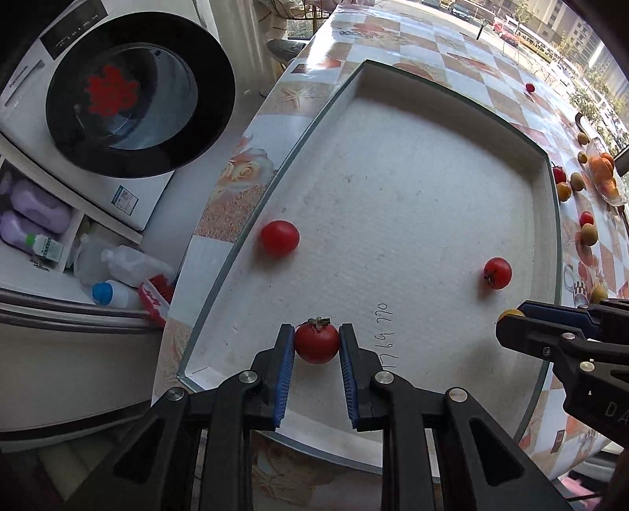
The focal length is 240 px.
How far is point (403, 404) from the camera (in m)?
0.064
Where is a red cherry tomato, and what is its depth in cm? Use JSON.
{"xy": [316, 342], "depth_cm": 10.9}
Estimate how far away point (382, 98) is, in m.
0.187
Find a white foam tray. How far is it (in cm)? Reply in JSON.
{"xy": [393, 188], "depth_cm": 15.9}
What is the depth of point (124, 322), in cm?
35.2
